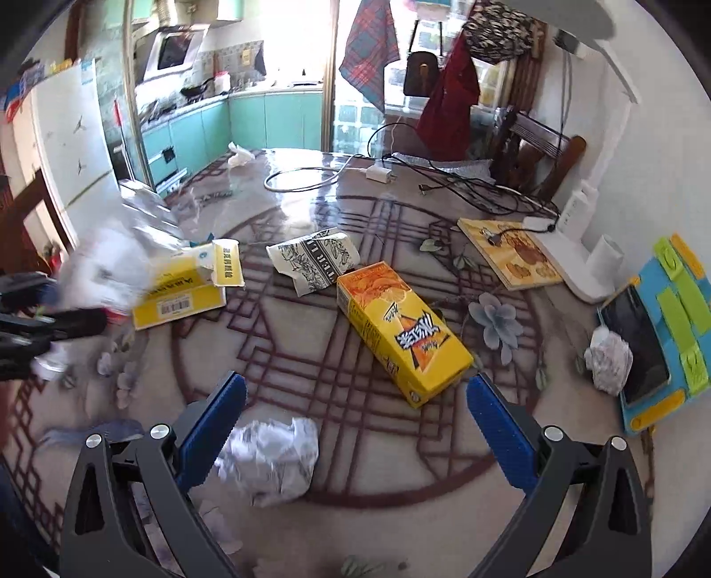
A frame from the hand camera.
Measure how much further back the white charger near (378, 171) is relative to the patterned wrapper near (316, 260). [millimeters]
197 millimetres.
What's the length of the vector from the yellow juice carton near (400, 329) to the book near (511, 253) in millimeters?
261 millimetres.
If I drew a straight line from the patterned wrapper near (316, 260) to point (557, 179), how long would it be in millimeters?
637 millimetres.
